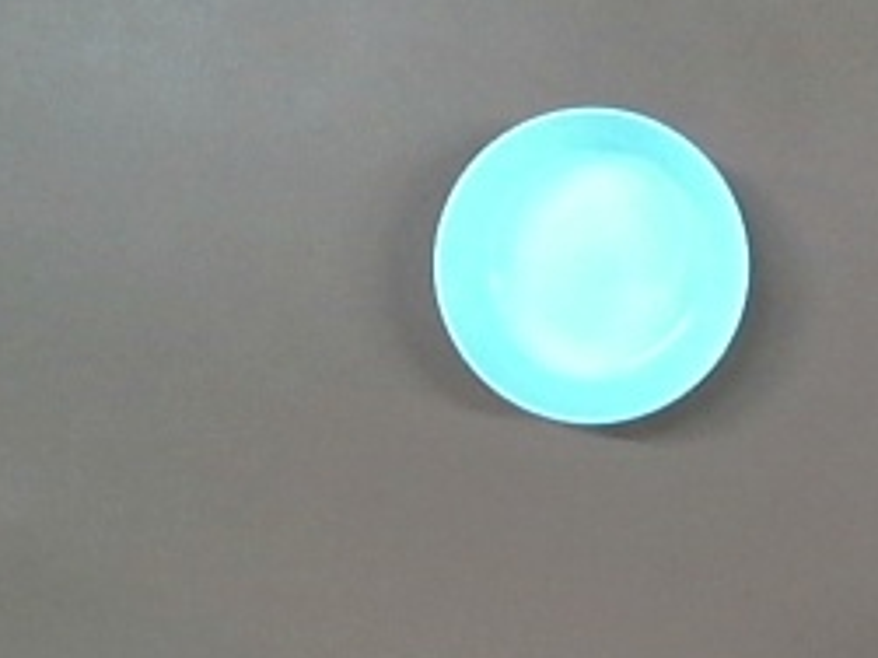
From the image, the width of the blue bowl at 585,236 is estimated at 12.3 centimetres.
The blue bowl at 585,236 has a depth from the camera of 55.2 centimetres.
